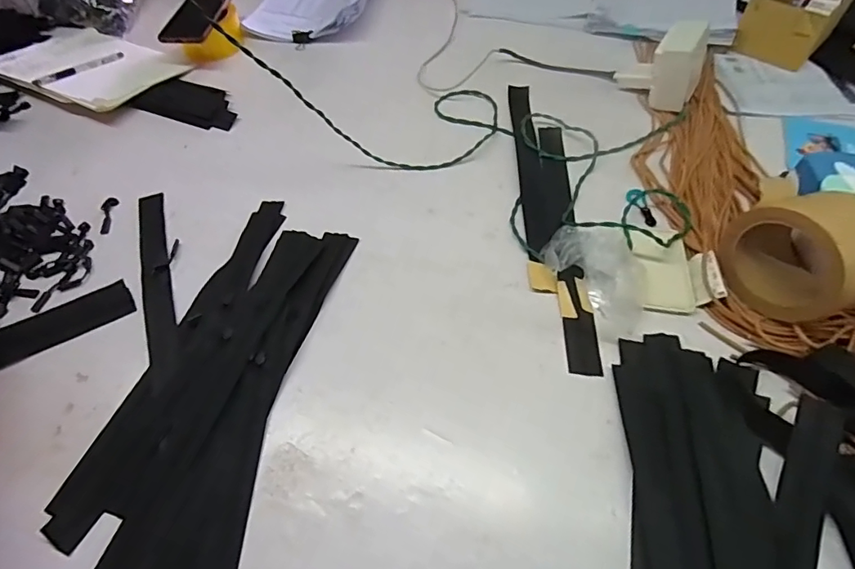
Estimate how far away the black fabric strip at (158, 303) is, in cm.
54.2
